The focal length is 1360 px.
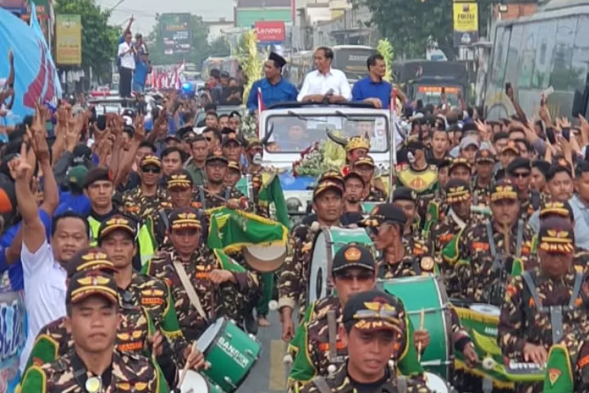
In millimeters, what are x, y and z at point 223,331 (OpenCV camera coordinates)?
(-438, 829, 8383)

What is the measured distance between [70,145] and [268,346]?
2.75 m

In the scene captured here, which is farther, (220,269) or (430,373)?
(220,269)

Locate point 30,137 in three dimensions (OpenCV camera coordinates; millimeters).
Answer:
(-1665, -369, 8578)

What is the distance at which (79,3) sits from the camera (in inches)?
2196

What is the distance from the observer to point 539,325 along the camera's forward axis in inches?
300

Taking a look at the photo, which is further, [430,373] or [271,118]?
[271,118]

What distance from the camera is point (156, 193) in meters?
12.4

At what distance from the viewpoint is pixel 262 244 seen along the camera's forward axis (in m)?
11.8

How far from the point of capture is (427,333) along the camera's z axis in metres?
7.56

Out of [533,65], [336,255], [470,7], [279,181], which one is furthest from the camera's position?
[470,7]

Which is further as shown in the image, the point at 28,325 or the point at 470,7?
the point at 470,7

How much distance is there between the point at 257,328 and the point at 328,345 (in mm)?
6332

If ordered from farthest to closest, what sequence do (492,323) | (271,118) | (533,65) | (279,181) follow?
(533,65), (271,118), (279,181), (492,323)

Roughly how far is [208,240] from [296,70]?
44.3 meters

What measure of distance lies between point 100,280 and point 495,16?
42.5m

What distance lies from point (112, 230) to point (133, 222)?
15.4 inches

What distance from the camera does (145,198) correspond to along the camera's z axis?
12.3 m

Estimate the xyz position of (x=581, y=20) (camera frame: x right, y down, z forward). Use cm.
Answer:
(429, -263, 2034)

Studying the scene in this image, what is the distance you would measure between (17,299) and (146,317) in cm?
121

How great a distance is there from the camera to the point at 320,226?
9219 millimetres

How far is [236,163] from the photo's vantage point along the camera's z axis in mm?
14930

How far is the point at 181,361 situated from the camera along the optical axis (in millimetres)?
7727
